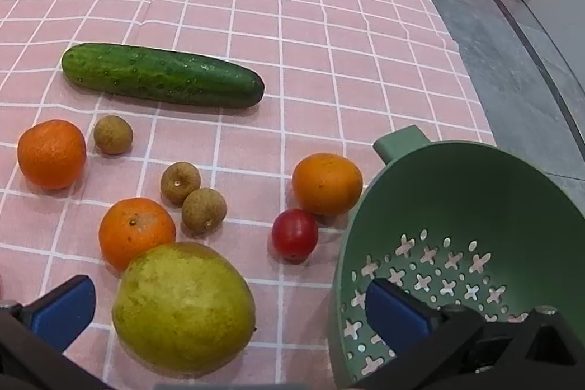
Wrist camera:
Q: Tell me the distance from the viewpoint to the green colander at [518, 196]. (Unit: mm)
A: About 228 millimeters.
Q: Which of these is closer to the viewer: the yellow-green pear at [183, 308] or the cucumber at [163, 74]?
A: The yellow-green pear.
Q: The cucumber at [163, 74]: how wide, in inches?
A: About 1.5 inches.
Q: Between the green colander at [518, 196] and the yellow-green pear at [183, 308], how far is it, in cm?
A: About 21.9 centimeters.
